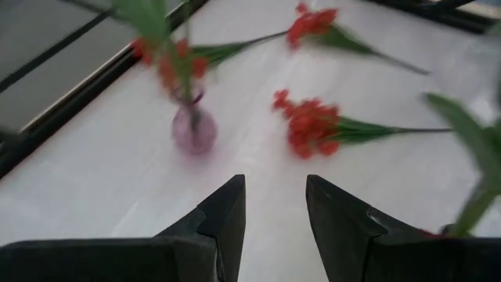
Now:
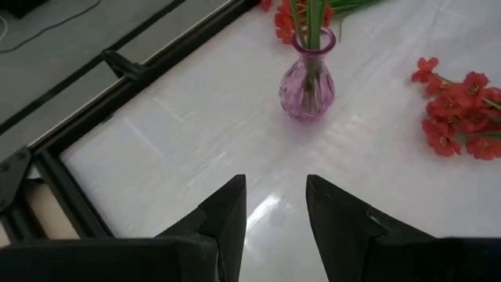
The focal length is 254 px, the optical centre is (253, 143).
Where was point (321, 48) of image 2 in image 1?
[194, 98]
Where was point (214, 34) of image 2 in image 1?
[102, 90]
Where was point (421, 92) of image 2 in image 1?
[283, 116]
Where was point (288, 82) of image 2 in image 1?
[176, 126]
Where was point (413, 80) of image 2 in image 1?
[275, 107]
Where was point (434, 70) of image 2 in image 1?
[286, 98]
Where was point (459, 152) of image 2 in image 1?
[314, 153]
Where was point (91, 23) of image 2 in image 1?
out of view
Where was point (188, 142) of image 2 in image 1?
[91, 197]
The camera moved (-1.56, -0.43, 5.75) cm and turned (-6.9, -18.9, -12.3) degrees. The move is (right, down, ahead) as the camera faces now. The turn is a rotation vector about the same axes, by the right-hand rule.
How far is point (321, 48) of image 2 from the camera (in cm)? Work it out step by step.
Match in image 1: (194, 98)
Lens distortion: small
Corrected for the turn = (194, 98) rotated by (6.9, 18.9, 12.3) degrees = (292, 64)
Parallax in x = 292 − 321 = -29 px
Pixels from centre = 292 − 253 = 39 px
Depth = (focal length × move right − pixels from centre × move ahead) / parallax = (254 × (-1.56) − 39 × 5.75) / (-29) = (-396.24 − 224.25) / (-29) = -620.49 / (-29) = 21.4 cm
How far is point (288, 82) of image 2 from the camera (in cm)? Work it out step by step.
Match in image 1: (176, 126)
Lens distortion: small
Corrected for the turn = (176, 126) rotated by (6.9, 18.9, 12.3) degrees = (269, 89)
Parallax in x = 269 − 288 = -19 px
Pixels from centre = 269 − 253 = 16 px
Depth = (focal length × move right − pixels from centre × move ahead) / parallax = (254 × (-1.56) − 16 × 5.75) / (-19) = (-396.24 − 92) / (-19) = -488.24 / (-19) = 25.7 cm
